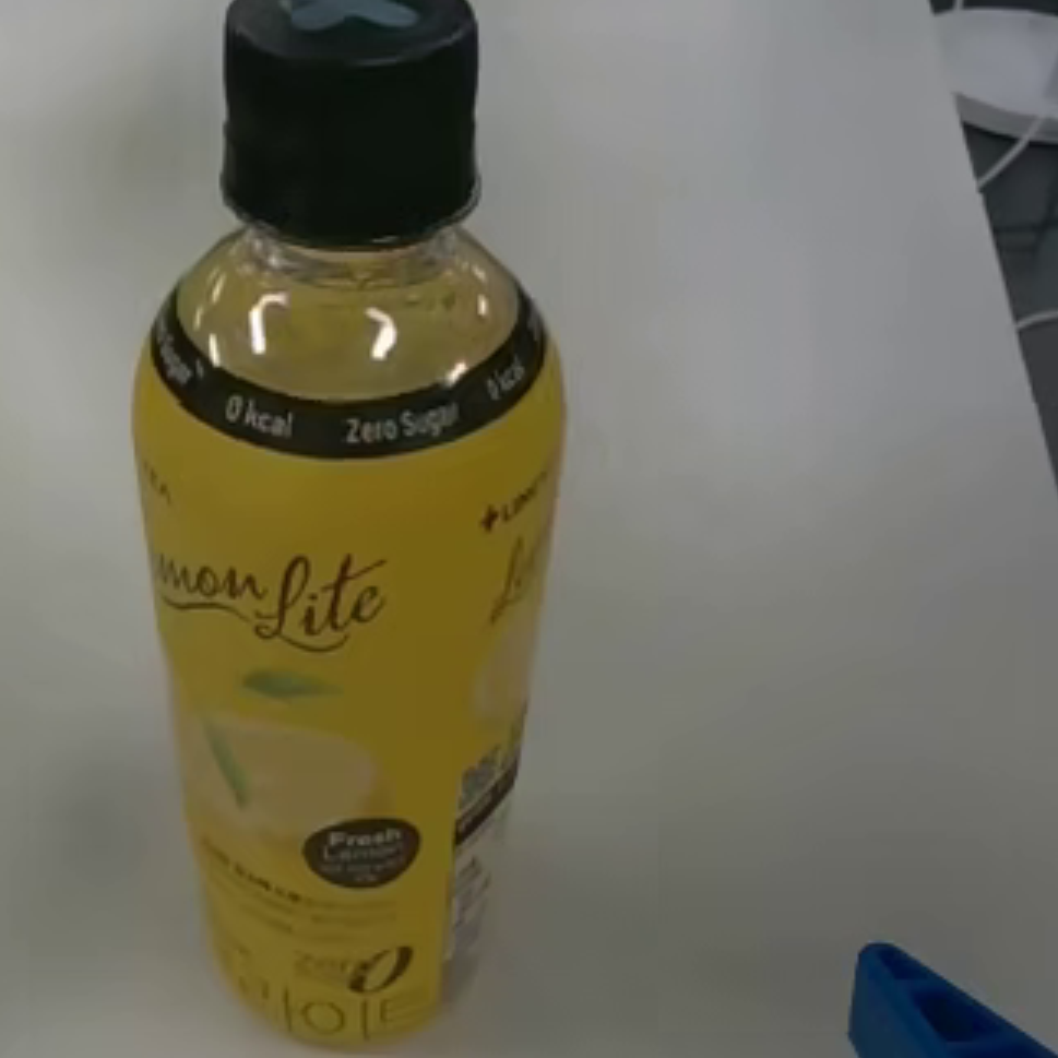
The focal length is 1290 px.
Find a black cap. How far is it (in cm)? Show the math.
Location: (352, 106)
Edge pixels: (227, 106), (476, 106)
Apparent size = 476 - 227 = 249 px
Physical size ≈ 2.9 cm
Distance = focal length × physical size / apparent size = 1290 × 2.9 / 249 = 15.0 cm
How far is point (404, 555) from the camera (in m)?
0.17
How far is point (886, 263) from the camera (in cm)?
50.1
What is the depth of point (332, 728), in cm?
19.4
